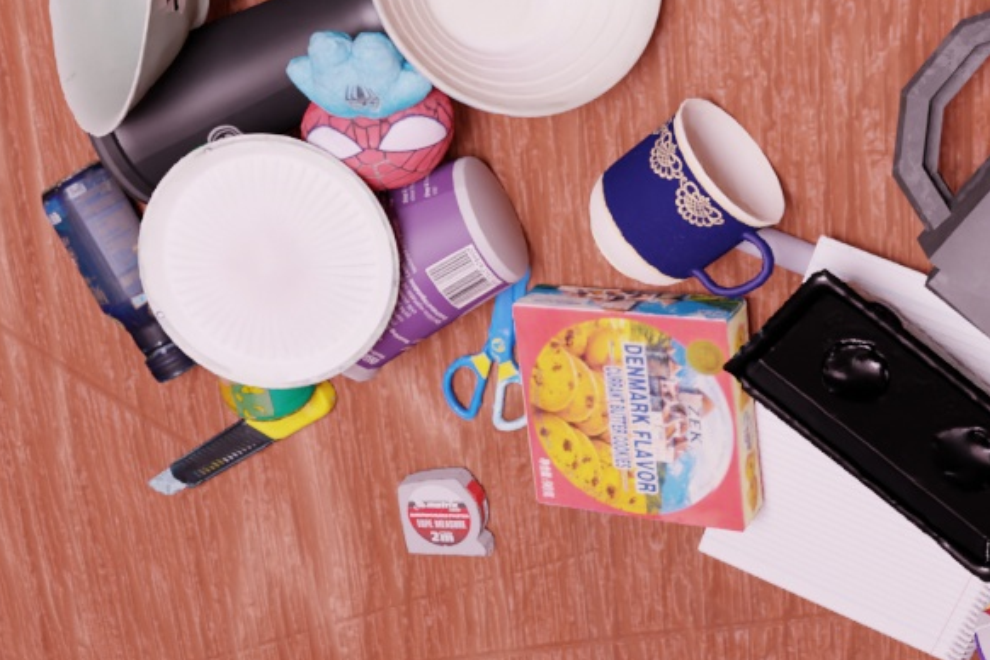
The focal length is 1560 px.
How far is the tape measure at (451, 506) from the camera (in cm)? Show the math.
Opposite edges: (399, 512), (488, 512)
Real size across the line of sight ≈ 6.1 cm
Size in the image = 488 − 399 = 89 px
Distance = focal length × real size ÷ size in the image = 1560 × 6.1 ÷ 89 = 106.9 cm
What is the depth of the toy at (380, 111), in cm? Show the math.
Opposite edges: (309, 37), (439, 164)
Real size across the line of sight ≈ 10.4 cm
Size in the image = √((439 − 309)² + (164 − 37)²) = 182 px
Distance = focal length × real size ÷ size in the image = 1560 × 10.4 ÷ 182 = 89.1 cm
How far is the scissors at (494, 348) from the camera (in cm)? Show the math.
Opposite edges: (524, 273), (520, 430)
Real size across the line of sight ≈ 10.3 cm
Size in the image = √((524 − 520)² + (430 − 273)²) = 157 px
Distance = focal length × real size ÷ size in the image = 1560 × 10.3 ÷ 157 = 102.3 cm
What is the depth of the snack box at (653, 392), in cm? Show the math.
Opposite edges: (527, 406), (753, 406)
Real size across the line of sight ≈ 14.2 cm
Size in the image = 753 − 527 = 226 px
Distance = focal length × real size ÷ size in the image = 1560 × 14.2 ÷ 226 = 98.0 cm
